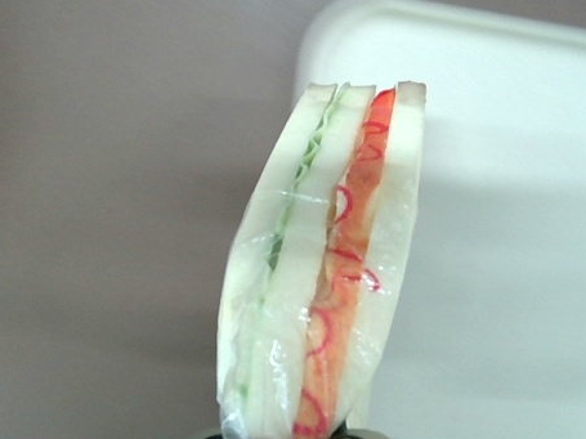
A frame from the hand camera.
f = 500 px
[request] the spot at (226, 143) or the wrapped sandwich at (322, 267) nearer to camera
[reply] It's the wrapped sandwich at (322, 267).
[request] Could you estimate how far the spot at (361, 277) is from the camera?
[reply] Roughly 120mm from the viewpoint.
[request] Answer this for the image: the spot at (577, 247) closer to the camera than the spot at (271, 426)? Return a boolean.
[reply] false
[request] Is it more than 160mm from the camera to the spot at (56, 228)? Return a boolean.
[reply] true
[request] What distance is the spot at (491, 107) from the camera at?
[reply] Somewhere near 249mm.
